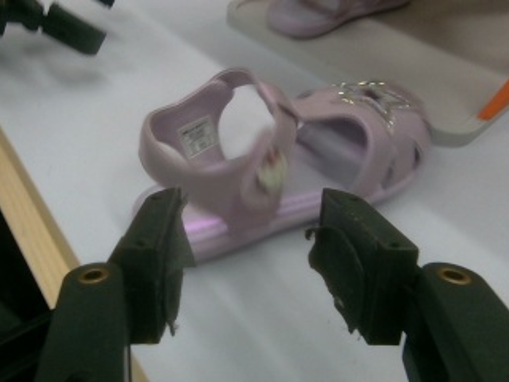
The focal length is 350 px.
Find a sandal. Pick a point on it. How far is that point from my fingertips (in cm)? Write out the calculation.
Where the fingertips would meet: at (246, 211), depth ≈ 11.2 cm
Sandal: at (347, 140), depth ≈ 17.6 cm
Ahead = object depth - fingertip depth = 17.6 - 11.2 = 6.4 cm
Right of the fingertips ≈ 5.7 cm
Down from the fingertips ≈ -3.2 cm
Straight-line distance = √(ahead² + right² + down²) = √(6.4² + 5.7² + (-3.2)²) = 9.1 cm
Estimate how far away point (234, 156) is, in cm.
22.0
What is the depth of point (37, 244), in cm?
19.0
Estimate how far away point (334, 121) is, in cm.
17.6
